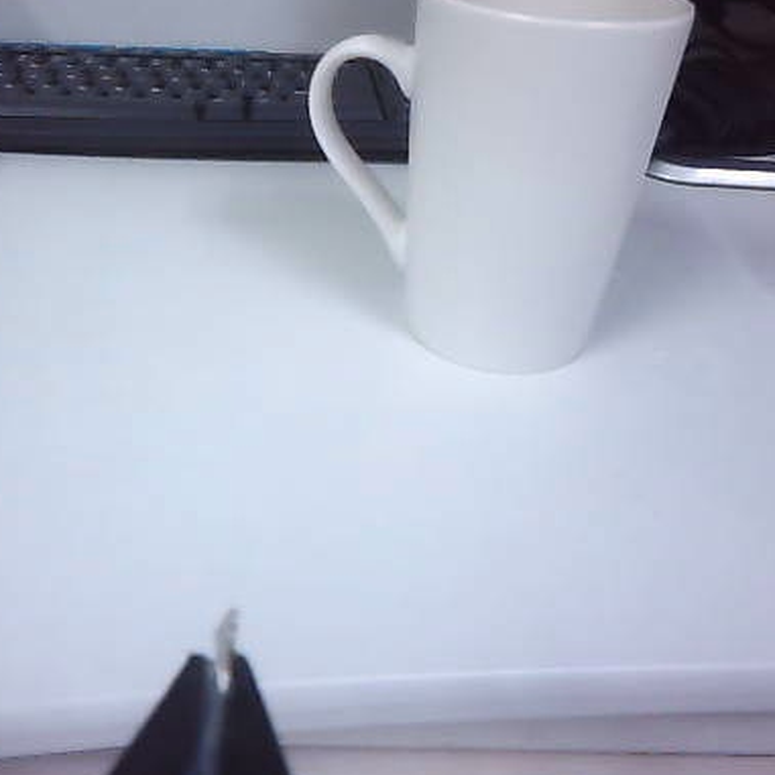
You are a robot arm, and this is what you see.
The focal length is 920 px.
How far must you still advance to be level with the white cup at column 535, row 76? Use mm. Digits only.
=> 203
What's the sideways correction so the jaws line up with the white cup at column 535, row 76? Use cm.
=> 7.2 right
